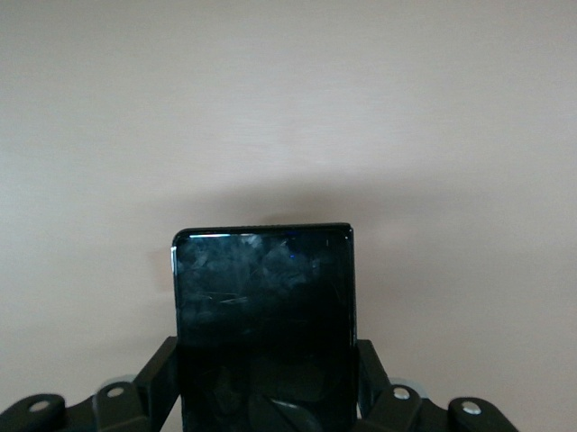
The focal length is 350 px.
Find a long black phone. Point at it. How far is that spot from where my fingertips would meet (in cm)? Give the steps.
Where the fingertips would meet: at (269, 351), depth ≈ 16.4 cm
Long black phone: at (265, 292), depth ≈ 13.5 cm
Ahead = object depth − fingertip depth = 13.5 − 16.4 = -2.9 cm
Right of the fingertips ≈ 0.0 cm
Down from the fingertips ≈ -3.4 cm
Total distance = √(ahead² + right² + down²) = √((-2.9)² + 0.0² + (-3.4)²) = 4.5 cm
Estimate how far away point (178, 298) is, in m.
0.14
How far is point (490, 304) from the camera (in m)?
0.23
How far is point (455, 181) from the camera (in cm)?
22.3
